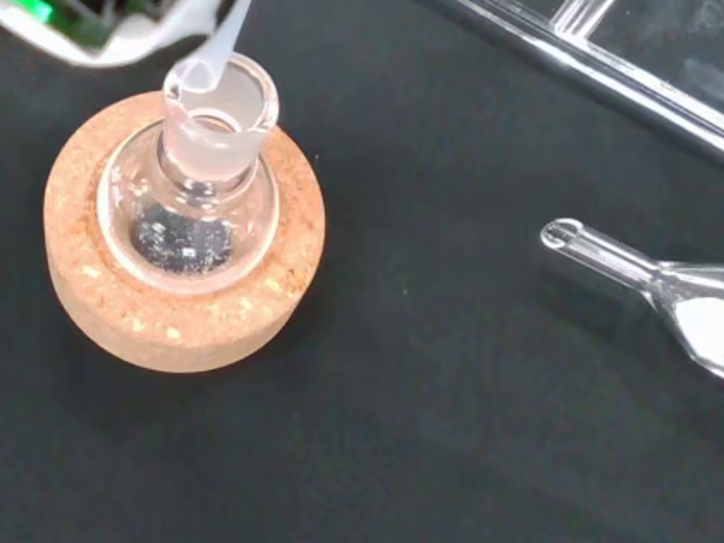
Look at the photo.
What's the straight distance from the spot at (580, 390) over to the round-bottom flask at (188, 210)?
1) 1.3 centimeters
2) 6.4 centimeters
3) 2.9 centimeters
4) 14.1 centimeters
4

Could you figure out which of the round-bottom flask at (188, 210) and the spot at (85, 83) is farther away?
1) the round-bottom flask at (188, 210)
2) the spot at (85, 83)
2

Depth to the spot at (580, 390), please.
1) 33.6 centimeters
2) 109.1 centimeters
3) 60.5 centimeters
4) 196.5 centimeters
1

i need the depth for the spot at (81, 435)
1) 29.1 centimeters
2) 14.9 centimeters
1

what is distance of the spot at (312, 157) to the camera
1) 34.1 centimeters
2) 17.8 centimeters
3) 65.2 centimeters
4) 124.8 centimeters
1

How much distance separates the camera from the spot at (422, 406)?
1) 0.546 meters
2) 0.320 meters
2

